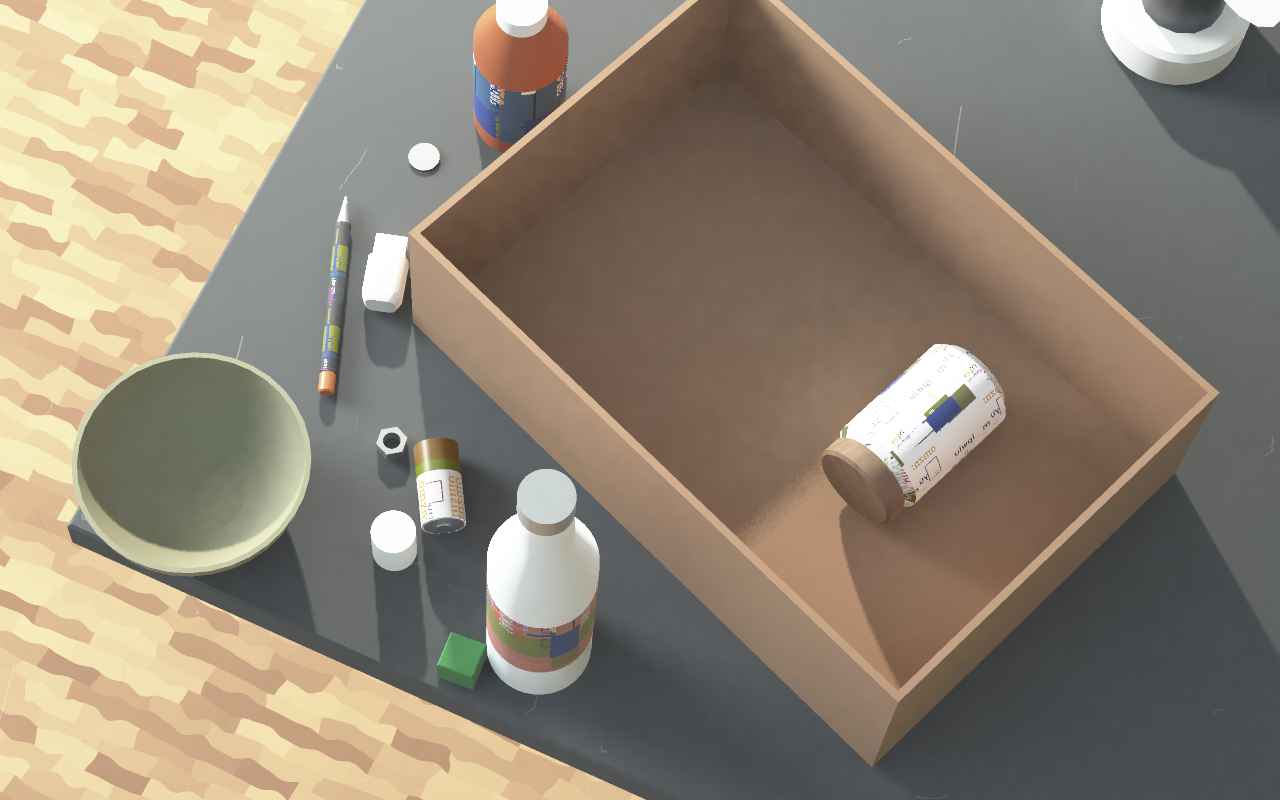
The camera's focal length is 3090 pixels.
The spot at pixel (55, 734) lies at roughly 2.64m from the camera.
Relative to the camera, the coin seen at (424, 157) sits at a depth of 1.88m.
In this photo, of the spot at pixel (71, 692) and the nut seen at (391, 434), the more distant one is the spot at pixel (71, 692).
